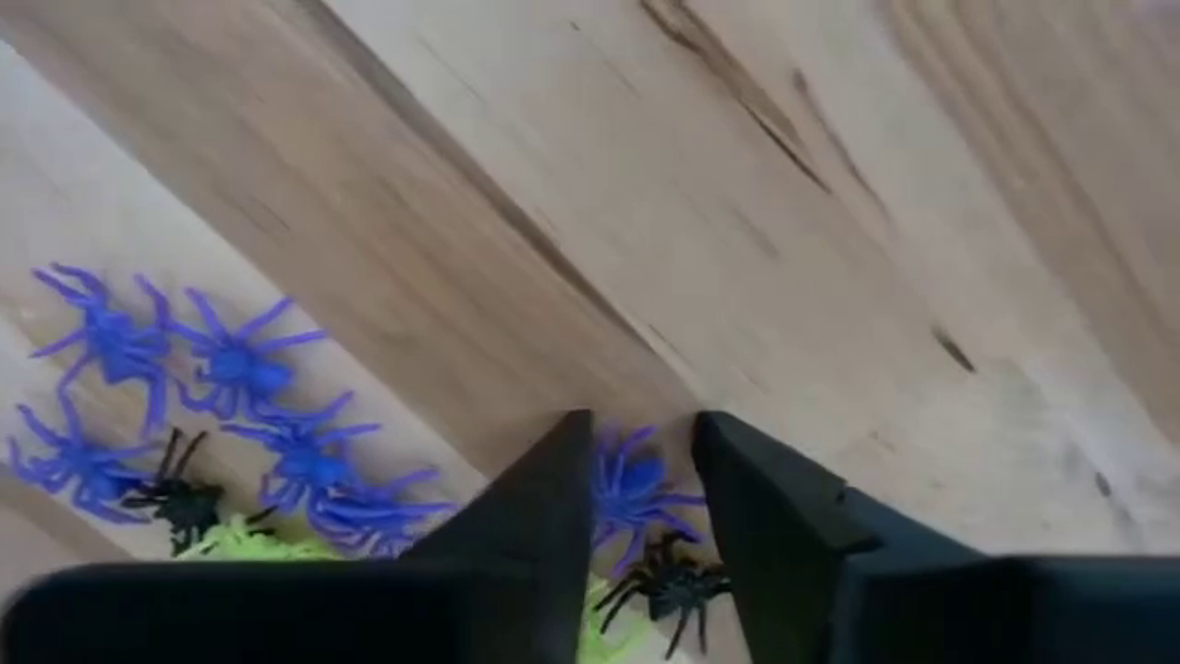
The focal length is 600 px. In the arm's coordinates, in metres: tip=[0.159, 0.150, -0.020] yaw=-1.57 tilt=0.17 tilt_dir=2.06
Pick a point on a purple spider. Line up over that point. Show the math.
Purple spider: at (633, 486)
Spot straight below the gripper: (659, 433)
Error right in the picture ~ -0.004 m
Error up in the picture ~ -0.009 m
Picture right, in the arm's axes = (cos(yaw), sin(yaw)) = (cos(-1.57), sin(-1.57)) = (0.001, -1.000)
Picture up, in the arm's axes = (-sin(yaw), cos(yaw)) = (1.000, 0.001)
Move = error right * picture right + error up * picture up = -0.004 * (0.001, -1.000) + (-0.009) * (1.000, 0.001) = (-0.009, 0.004) m
Goal = tip + move = (0.159, 0.150) + (-0.009, 0.004) = (0.150, 0.154) m
Distance to move = sqrt((-0.009)**2 + 0.004**2) = 0.010 m
Lined up to begin with (within 0.02 m)? 0.010 < 0.02, so yes
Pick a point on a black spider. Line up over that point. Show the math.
Black spider: at (666, 587)
Spot straight below the gripper: (659, 433)
Error right in the picture ~ 0.003 m
Error up in the picture ~ -0.033 m
Picture right, in the arm's axes = (cos(yaw), sin(yaw)) = (cos(-1.57), sin(-1.57)) = (0.001, -1.000)
Picture up, in the arm's axes = (-sin(yaw), cos(yaw)) = (1.000, 0.001)
Move = error right * picture right + error up * picture up = 0.003 * (0.001, -1.000) + (-0.033) * (1.000, 0.001) = (-0.033, -0.003) m
Goal = tip + move = (0.159, 0.150) + (-0.033, -0.003) = (0.126, 0.147) m
Distance to move = sqrt((-0.033)**2 + (-0.003)**2) = 0.033 m
Lined up to begin with (within 0.02 m)? 0.033 >= 0.02, so no
